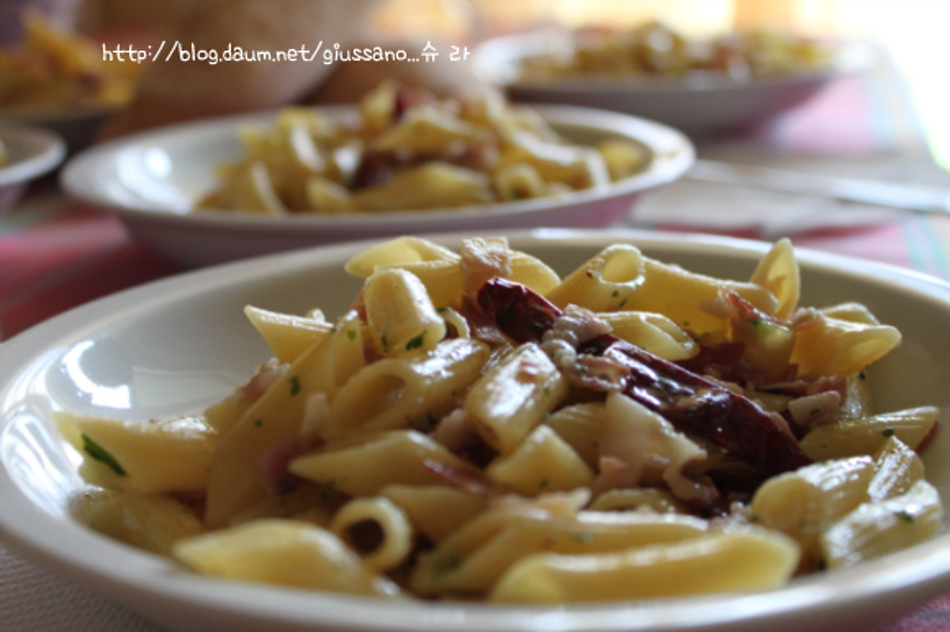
Operator: What length does the second plate of pasta at pixel (392, 207) have?
Robot: 8.1 inches
Operator: In the actual world, the second plate of pasta at pixel (392, 207) is how far from the white ceramic plate at pixel (210, 239)?
Robot: 2.6 inches
Operator: camera to the pasta on plate at pixel (529, 434) distance pls
Robot: 13.3 inches
Operator: Give me a length estimate for the white ceramic plate at pixel (210, 239).
Robot: 7.6 inches
Operator: How do the pasta on plate at pixel (529, 434) and the tube pasta piece at pixel (652, 570) compare in size? Which is bigger?
Robot: the pasta on plate
